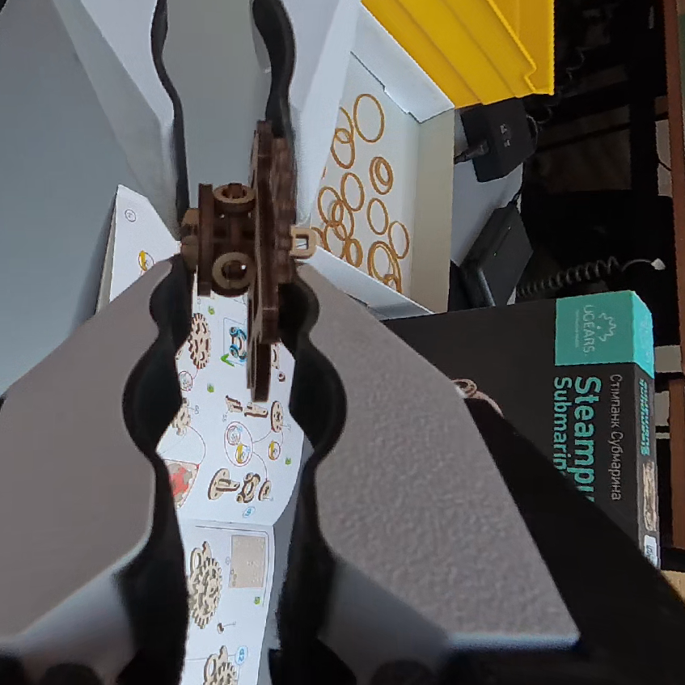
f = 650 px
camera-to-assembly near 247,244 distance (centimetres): 13.4
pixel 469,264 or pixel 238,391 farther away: pixel 469,264
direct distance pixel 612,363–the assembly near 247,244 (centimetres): 28.7
